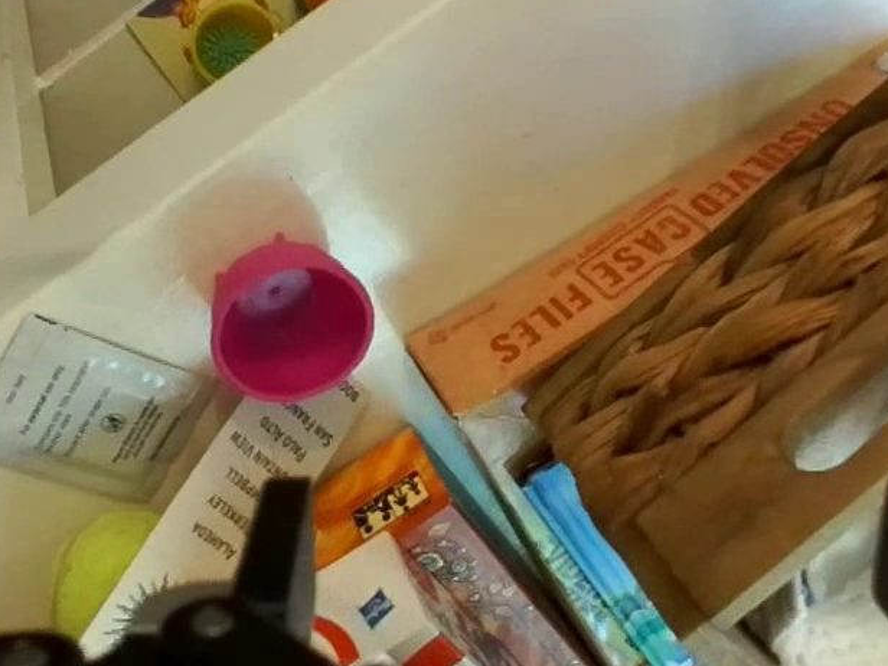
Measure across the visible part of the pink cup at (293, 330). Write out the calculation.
Real span: about 5.9 cm
Opposite edges: (293, 241), (293, 402)
Apparent span = 402 - 241 = 161 px
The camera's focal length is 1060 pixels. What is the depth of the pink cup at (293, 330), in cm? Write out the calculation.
Depth = focal length * real span / apparent span = 1060 * 5.9 / 161 = 38.8 cm
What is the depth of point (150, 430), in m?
0.415
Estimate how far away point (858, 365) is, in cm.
30.6
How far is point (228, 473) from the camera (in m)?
0.401
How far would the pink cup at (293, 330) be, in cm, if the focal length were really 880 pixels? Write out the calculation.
Depth = focal length * real span / apparent span = 880 * 5.9 / 161 = 32.2 cm
